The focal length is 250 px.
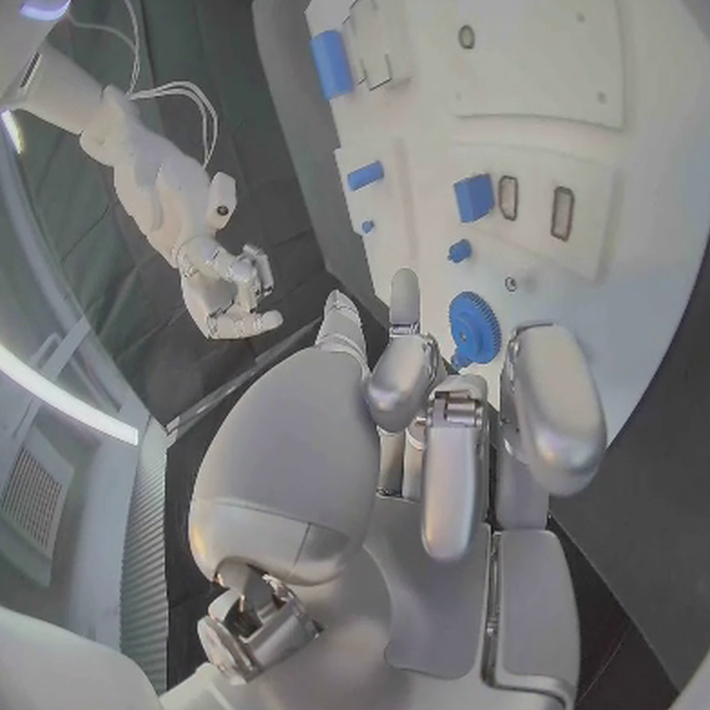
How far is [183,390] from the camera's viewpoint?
1.15m

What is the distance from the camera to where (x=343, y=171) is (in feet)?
1.03

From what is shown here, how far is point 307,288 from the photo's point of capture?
4.550 feet

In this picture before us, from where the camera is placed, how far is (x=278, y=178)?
969 mm

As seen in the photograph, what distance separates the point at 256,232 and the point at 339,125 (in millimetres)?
907

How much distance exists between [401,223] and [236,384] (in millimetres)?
1274

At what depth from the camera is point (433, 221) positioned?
0.22m

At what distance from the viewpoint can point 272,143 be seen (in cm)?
87.3

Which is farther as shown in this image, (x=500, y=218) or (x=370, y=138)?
(x=370, y=138)

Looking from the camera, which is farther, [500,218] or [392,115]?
[392,115]

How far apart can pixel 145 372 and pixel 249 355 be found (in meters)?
0.57

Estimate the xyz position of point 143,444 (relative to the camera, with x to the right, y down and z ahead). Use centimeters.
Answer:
(-148.7, 50.3, 131.0)

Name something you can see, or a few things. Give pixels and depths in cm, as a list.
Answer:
- gear (473, 325): 21.4 cm

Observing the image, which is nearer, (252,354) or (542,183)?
(542,183)

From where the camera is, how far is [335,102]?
0.857 ft

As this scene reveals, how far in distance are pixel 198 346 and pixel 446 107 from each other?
1.30 m

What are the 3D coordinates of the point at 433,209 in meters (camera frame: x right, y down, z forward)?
(0.073, -0.110, 0.207)

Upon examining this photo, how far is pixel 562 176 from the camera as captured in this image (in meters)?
0.09
